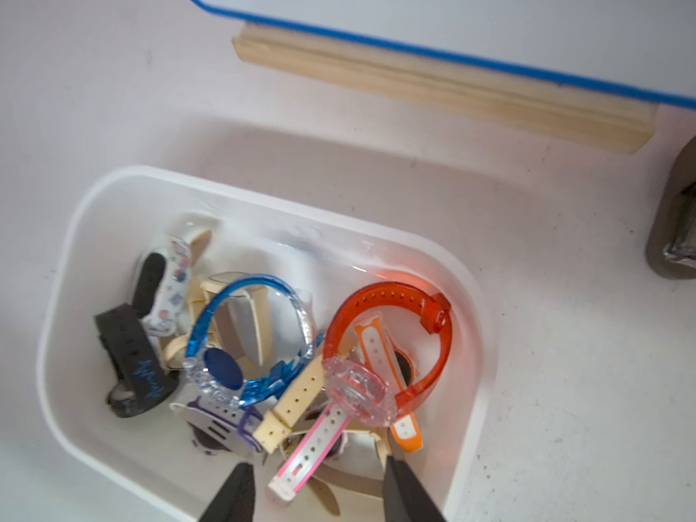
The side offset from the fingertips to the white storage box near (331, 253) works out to 0.2 centimetres right.
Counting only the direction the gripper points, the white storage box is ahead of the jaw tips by 14.8 centimetres.
